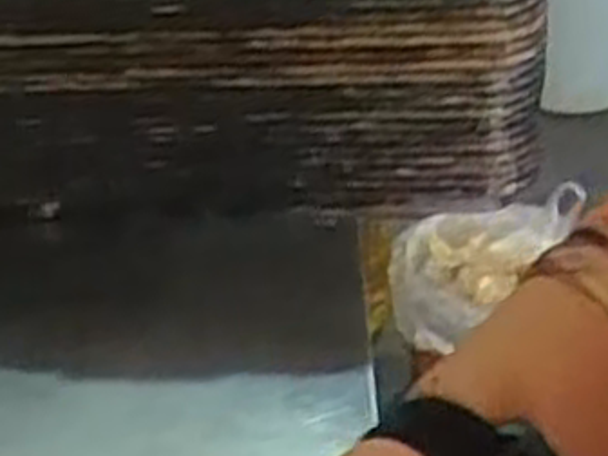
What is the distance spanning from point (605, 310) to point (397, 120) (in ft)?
1.60

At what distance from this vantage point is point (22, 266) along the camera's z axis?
93.2cm

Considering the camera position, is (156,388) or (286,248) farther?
(286,248)

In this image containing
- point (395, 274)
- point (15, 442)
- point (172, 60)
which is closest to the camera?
point (15, 442)

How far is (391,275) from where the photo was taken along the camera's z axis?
1955 millimetres

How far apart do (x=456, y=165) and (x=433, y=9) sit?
11.7 cm

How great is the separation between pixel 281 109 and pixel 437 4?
0.12 metres

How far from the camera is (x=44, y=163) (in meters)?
0.90

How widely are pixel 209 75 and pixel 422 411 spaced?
0.49 metres

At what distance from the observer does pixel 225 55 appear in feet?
2.84

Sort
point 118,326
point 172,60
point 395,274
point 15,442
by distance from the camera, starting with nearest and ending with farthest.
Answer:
point 15,442, point 172,60, point 118,326, point 395,274

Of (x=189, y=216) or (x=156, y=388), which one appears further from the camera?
(x=189, y=216)

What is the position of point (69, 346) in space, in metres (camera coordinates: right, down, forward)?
(-0.172, 0.087, 0.955)

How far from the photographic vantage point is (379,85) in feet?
2.90

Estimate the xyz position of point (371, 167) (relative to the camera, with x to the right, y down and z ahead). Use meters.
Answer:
(0.045, -0.042, 0.917)

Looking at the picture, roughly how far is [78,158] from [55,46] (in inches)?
3.36

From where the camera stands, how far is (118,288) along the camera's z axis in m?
0.95

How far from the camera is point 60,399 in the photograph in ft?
2.53

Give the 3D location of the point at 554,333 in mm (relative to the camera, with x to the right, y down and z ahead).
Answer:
(76, 32, 422)

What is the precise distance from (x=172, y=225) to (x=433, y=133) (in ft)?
0.62

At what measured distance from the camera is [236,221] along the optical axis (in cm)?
93.3

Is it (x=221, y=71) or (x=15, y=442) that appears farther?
(x=221, y=71)

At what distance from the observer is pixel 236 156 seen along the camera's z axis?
90.9 centimetres
